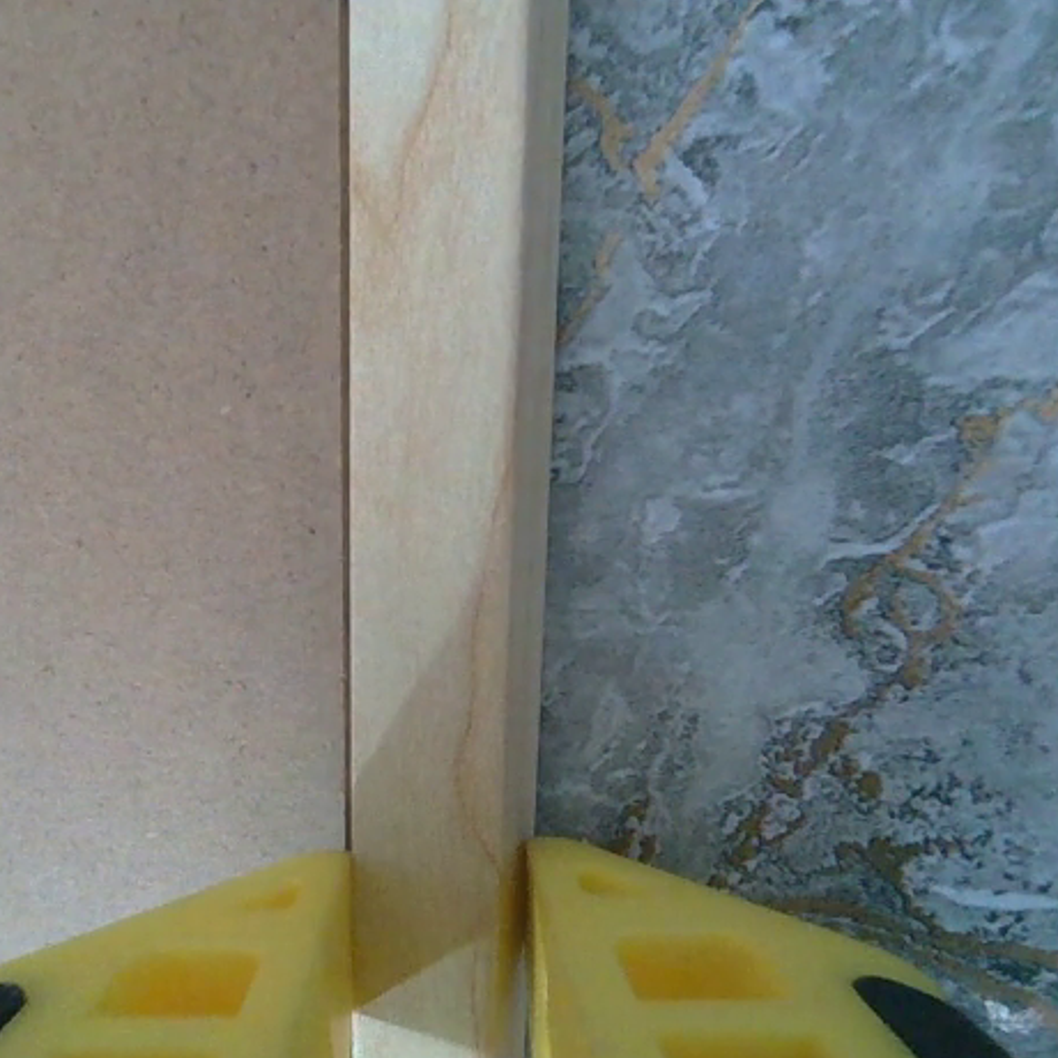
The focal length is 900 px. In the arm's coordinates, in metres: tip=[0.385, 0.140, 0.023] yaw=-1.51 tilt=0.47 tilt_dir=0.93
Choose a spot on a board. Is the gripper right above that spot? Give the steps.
Board: at (454, 72)
Spot straight below the gripper: (438, 886)
Gap right in the picture ≈ 0.005 m
Gap up in the picture ≈ 0.078 m
Picture right, in the arm's axes = (cos(yaw), sin(yaw)) = (cos(-1.51), sin(-1.51)) = (0.061, -0.998)
Picture up, in the arm's axes = (-sin(yaw), cos(yaw)) = (0.998, 0.061)
Move = gap right * picture right + gap up * picture up = 0.005 * (0.061, -0.998) + 0.078 * (0.998, 0.061) = (0.078, 0.000) m
Goal = tip + move = (0.385, 0.140) + (0.078, 0.000) = (0.463, 0.140) m
Distance to move = sqrt(0.078^2 + 0.000^2) = 0.078 m
Lined up (within 0.02 m)? 0.078 >= 0.02, so no
